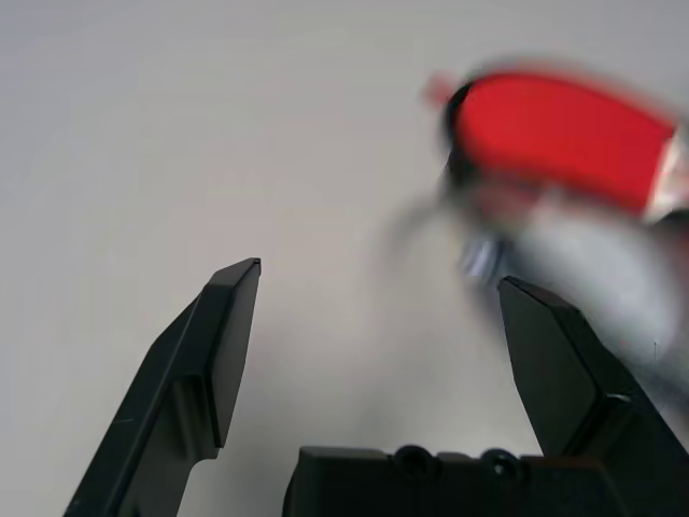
Q1. How far back from the lens is the spot at (125, 472)?
(A) 3.3 centimetres
(B) 6.0 centimetres
A1. B

Q2. Could you work out the distance between the spot at (314, 439) and the spot at (525, 439)?
(A) 2.3 centimetres
(B) 5.0 centimetres
(C) 22.1 centimetres
(D) 10.5 centimetres
A2. D

Q3. Range to the spot at (140, 418)?
(A) 22.6 centimetres
(B) 41.0 centimetres
(C) 6.8 centimetres
(D) 12.4 centimetres
A3. C

Q4. Measure how far the spot at (125, 472) and the spot at (140, 418) are from each other.
A4. 0.9 centimetres

